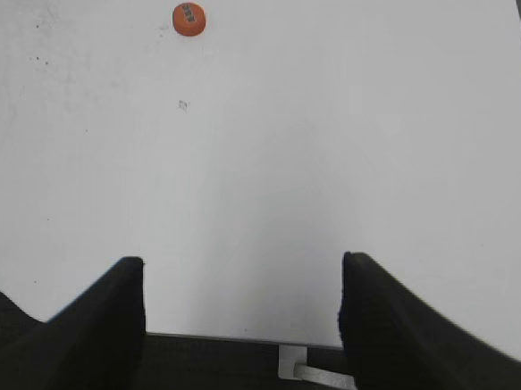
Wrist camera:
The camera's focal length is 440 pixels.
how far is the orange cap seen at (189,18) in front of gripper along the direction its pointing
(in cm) about 31.8 centimeters
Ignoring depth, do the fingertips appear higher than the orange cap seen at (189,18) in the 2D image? no
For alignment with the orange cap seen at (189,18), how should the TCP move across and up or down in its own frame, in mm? 43 millimeters to the left / 57 millimeters up
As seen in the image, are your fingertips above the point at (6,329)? yes
